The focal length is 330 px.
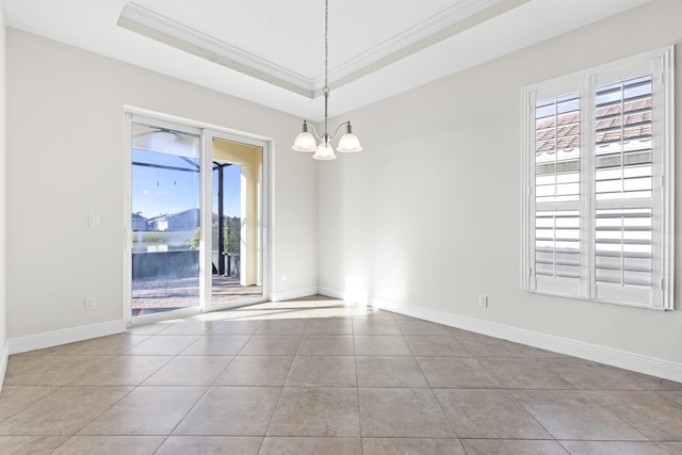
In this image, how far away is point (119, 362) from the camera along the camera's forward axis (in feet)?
9.09

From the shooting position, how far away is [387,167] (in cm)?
448

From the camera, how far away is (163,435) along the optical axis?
1821 millimetres

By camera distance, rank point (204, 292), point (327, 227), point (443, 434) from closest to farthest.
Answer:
point (443, 434), point (204, 292), point (327, 227)

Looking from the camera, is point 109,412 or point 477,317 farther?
point 477,317

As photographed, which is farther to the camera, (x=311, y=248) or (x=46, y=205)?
(x=311, y=248)

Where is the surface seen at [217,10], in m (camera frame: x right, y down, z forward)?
(-1.13, -1.99, 3.00)

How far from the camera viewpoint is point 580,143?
2865 mm

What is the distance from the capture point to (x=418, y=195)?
13.5 feet

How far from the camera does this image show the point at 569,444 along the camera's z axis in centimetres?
175

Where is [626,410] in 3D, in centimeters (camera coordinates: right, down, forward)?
(181, 116, 208)

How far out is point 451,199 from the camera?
12.4 ft

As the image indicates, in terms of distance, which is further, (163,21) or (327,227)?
(327,227)

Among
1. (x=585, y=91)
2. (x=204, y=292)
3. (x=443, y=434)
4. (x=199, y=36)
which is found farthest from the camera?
(x=204, y=292)

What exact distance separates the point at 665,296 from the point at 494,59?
8.57 feet

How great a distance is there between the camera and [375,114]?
4641 millimetres

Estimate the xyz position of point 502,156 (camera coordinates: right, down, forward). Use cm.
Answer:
(166, -73, 337)

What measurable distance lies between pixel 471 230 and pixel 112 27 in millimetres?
4009

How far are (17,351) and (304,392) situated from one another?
8.86 ft

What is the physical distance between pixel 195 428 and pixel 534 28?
4009 millimetres

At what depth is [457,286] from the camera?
3758 mm

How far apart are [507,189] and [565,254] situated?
804 mm

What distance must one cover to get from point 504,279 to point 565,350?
2.57 ft
